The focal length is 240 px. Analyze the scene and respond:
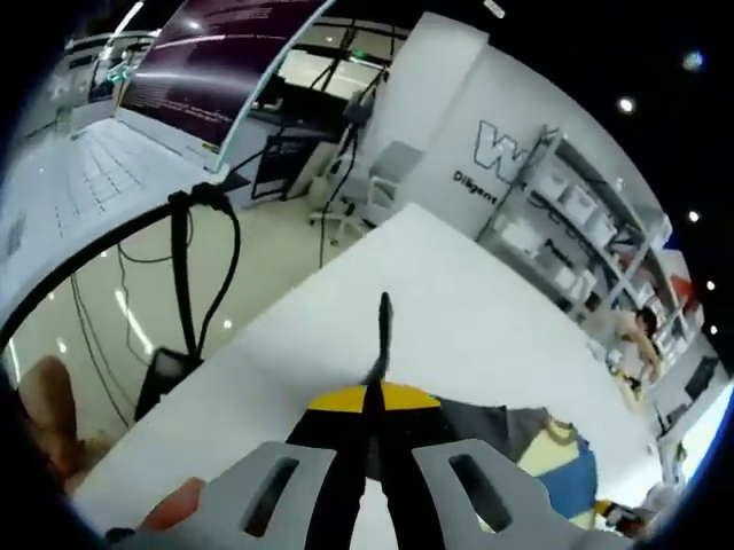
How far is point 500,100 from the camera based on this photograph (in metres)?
1.76

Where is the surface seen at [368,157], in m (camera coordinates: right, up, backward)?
(-0.030, 1.113, -2.145)

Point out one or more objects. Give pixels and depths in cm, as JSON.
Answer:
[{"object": "grey sleeve", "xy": [493, 422], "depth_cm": 25.0}, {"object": "office chair", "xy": [379, 172], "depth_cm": 199.5}]

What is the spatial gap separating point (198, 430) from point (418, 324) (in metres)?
0.31

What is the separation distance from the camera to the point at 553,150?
1.34m

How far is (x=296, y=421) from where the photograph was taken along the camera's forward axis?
0.576ft

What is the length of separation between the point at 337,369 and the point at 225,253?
1.49 m

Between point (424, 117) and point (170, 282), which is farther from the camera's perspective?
point (424, 117)

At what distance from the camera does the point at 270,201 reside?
2.09m

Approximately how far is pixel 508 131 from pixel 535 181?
0.82 meters

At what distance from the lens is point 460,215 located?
242.4 cm

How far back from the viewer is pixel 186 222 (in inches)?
13.09

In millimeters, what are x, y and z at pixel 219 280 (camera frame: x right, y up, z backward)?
(-882, -35, -1217)

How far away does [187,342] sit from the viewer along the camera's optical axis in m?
0.51

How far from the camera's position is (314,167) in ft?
7.09

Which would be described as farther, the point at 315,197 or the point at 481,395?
the point at 315,197

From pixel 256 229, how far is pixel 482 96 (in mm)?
2499

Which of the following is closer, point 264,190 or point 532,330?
point 532,330
